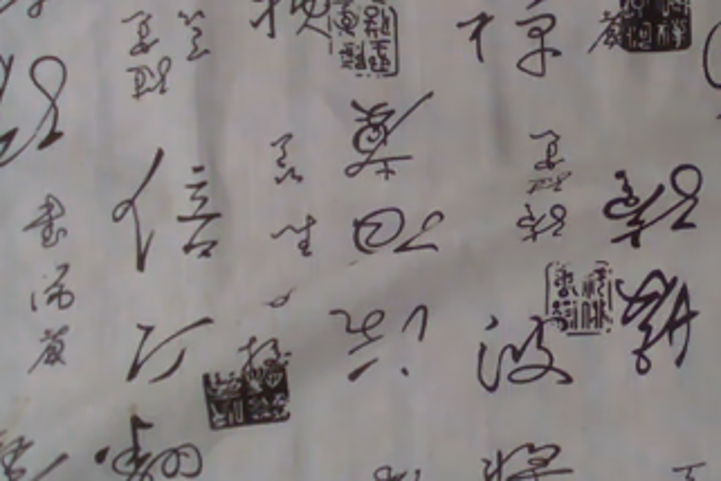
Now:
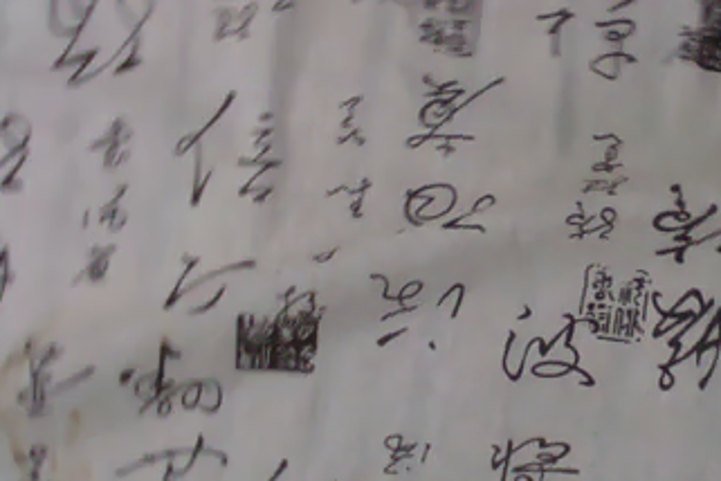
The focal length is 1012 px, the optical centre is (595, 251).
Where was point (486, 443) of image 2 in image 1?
[475, 459]
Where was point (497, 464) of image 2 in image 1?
[490, 477]
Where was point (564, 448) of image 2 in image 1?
[554, 449]
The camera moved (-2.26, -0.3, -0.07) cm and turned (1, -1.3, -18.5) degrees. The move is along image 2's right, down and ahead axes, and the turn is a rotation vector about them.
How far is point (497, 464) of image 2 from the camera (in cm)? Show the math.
In image 1: (490, 477)
Lens distortion: small
With the camera's turn undone = (490, 477) rotated by (-1, 1.3, 18.5) degrees = (443, 453)
Shift in x = 443 - 497 = -54 px
Pixels from centre = 443 - 595 = -152 px
Depth = (focal length · move right - pixels from centre · move ahead) / shift = (1012 · (-2.26) - (-152) · (-0.07)) / (-54) = (-2287.12 - 10.64) / (-54) = -2297.76 / (-54) = 42.6 cm
